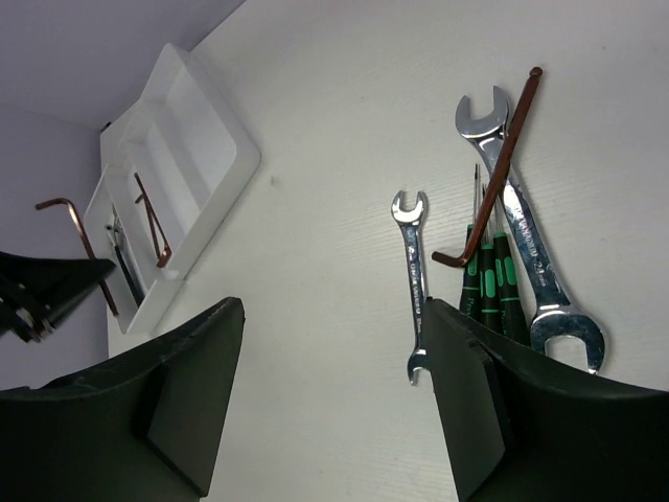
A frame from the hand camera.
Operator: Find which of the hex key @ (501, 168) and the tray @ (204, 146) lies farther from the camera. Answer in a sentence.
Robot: It would be the tray.
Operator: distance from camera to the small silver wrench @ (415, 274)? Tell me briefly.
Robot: 35.1 centimeters.
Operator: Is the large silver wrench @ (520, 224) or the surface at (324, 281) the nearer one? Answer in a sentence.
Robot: The large silver wrench @ (520, 224) is nearer the lens.
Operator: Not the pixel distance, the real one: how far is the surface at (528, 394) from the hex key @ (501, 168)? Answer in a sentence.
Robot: I get 26.6 centimeters.
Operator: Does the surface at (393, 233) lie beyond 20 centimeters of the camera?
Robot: Yes.
